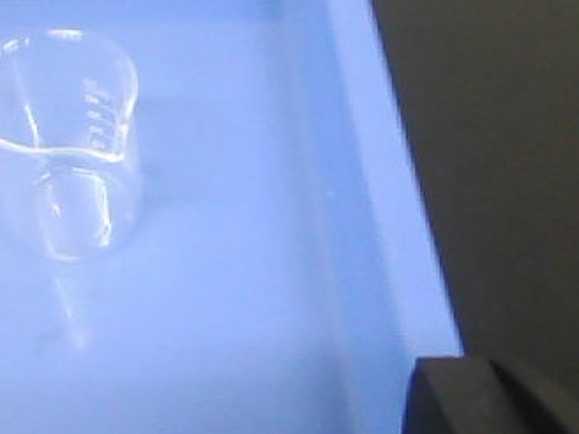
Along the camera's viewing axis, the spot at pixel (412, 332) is 10 inches out.
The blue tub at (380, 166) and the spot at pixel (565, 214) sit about 3 inches from each other.
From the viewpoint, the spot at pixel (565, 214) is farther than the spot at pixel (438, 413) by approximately 8 inches.
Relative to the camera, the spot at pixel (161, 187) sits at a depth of 12 inches.
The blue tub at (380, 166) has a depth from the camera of 11 inches.
